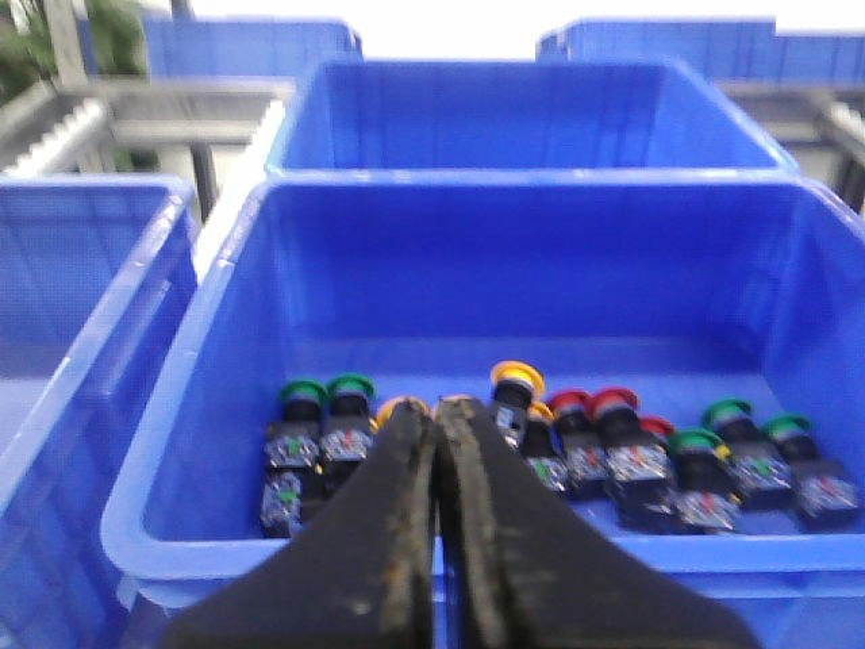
In the camera image, with column numbers increasing rightward, does the yellow button at <516, 377> have a larger or smaller column number than the gripper?
A. smaller
B. larger
B
To tap the yellow button at <516, 377> on the edge nearest to the gripper, which edge should the gripper aim for, left or right as seen by the camera?
A. right
B. left
B
